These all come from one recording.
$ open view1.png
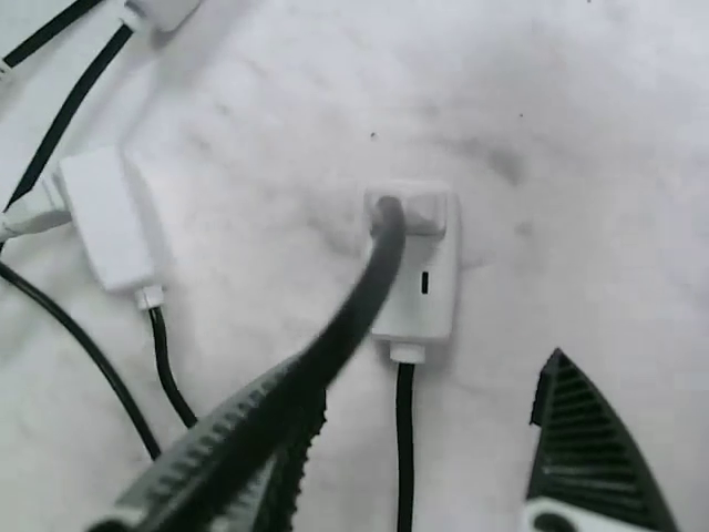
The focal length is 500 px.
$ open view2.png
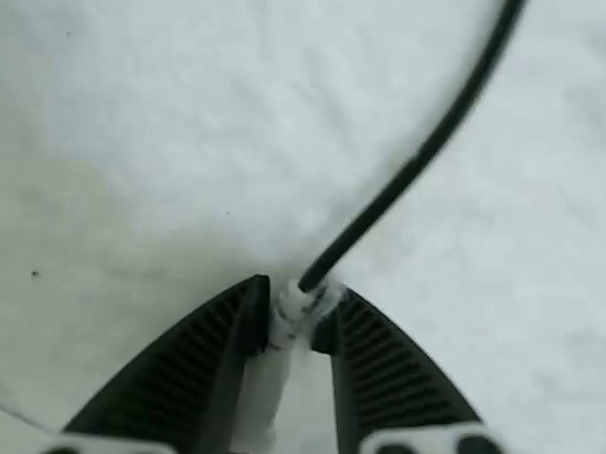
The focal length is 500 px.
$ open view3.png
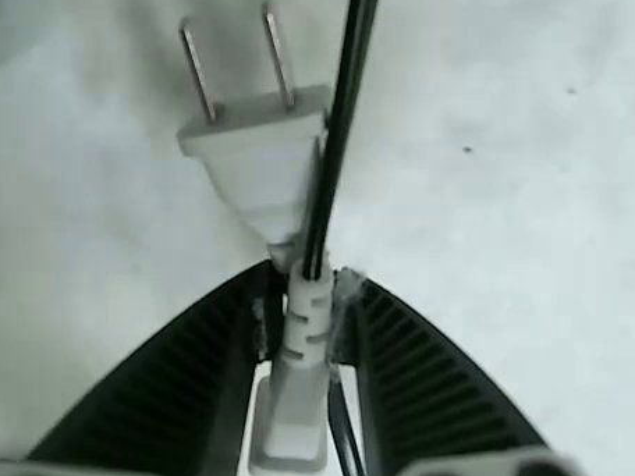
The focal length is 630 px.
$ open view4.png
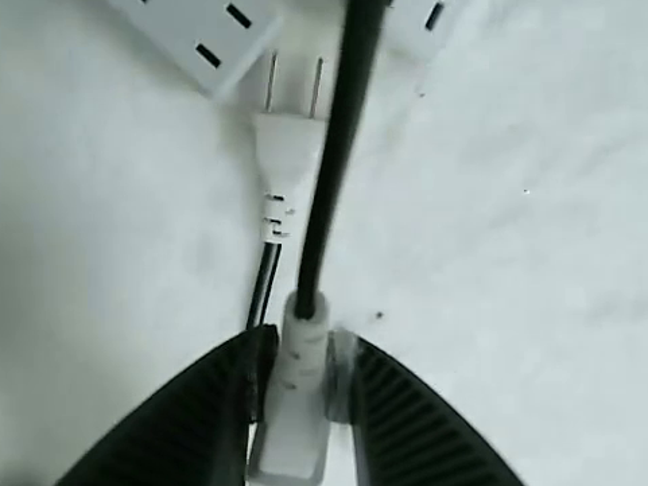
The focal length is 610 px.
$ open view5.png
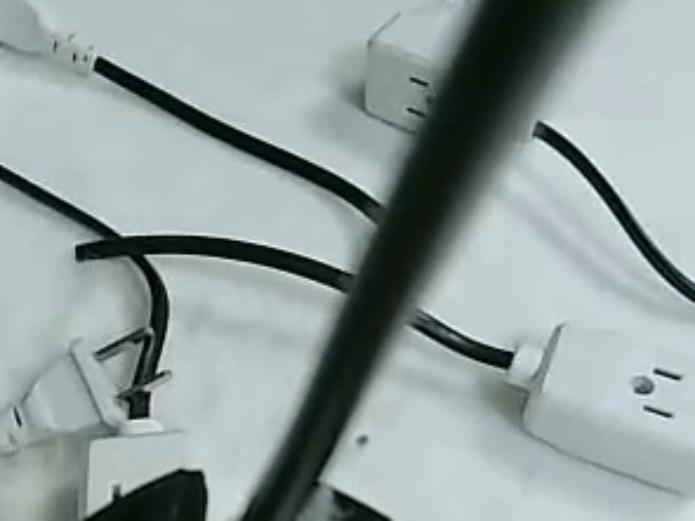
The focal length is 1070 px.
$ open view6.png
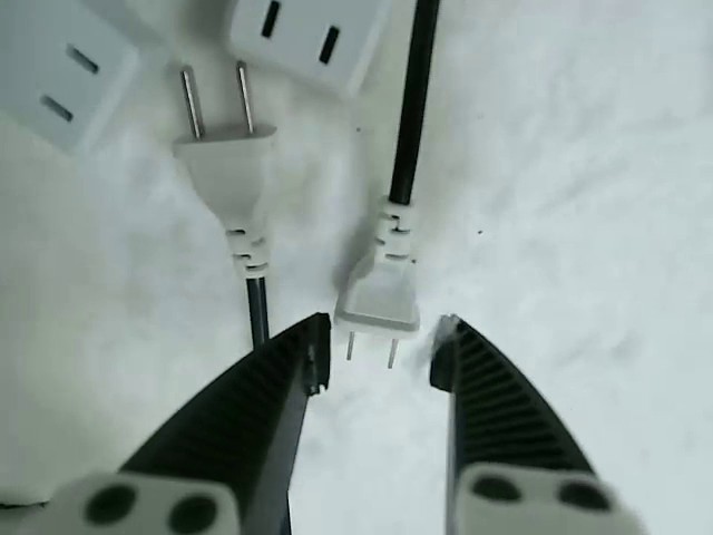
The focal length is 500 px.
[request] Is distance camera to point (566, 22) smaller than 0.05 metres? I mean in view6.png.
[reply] No.
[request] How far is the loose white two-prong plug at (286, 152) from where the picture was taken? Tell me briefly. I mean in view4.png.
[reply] 0.182 metres.
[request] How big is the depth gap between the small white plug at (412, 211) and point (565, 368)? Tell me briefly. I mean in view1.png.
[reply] The small white plug at (412, 211) is farther by 0.044 metres.
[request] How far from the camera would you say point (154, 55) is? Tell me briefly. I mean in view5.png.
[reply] Close to 0.363 metres.
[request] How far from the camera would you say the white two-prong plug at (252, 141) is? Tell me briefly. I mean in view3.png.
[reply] The white two-prong plug at (252, 141) sits about 0.099 metres away.
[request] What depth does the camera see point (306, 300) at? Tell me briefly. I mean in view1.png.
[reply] It's roughly 0.167 metres from the lens.
